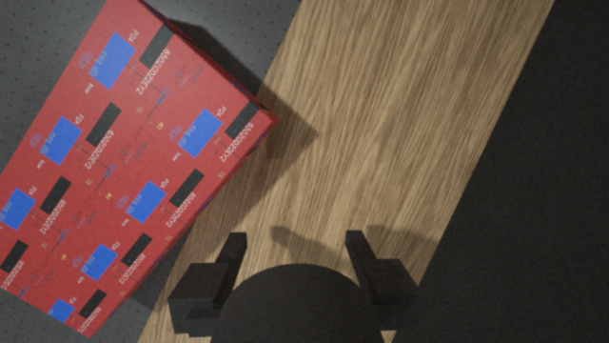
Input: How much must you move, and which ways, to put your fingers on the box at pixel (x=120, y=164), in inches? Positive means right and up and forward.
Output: -4.6, +2.5, -0.3
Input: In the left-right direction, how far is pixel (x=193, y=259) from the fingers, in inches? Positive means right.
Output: -4.0
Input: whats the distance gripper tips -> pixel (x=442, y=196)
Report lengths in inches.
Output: 5.6
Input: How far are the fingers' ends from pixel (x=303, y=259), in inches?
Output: 2.3
